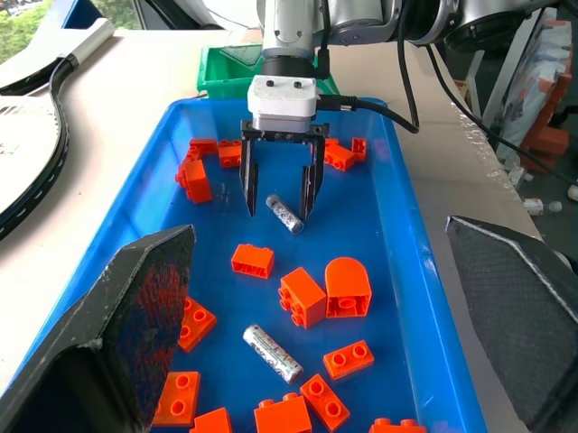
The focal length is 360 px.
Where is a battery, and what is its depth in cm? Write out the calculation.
Location: (256, 337)
Edges: (247, 328), (296, 377)
Apparent span = √((296 − 247)² + (377 − 328)²) = 69 px
Real span ≈ 4.4 cm
Distance from the camera = focal length × real span / apparent span = 360 × 4.4 / 69 = 23.0 cm
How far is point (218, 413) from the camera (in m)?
0.202
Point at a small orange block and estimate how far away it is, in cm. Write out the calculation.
Location: (328, 406)
Edges: (314, 411), (334, 394)
Apparent span = √((334 − 314)² + (411 − 394)²) = 26 px
Real span ≈ 1.5 cm
Distance from the camera = focal length × real span / apparent span = 360 × 1.5 / 26 = 20.8 cm
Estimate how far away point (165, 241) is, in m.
0.080
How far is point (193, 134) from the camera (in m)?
0.394
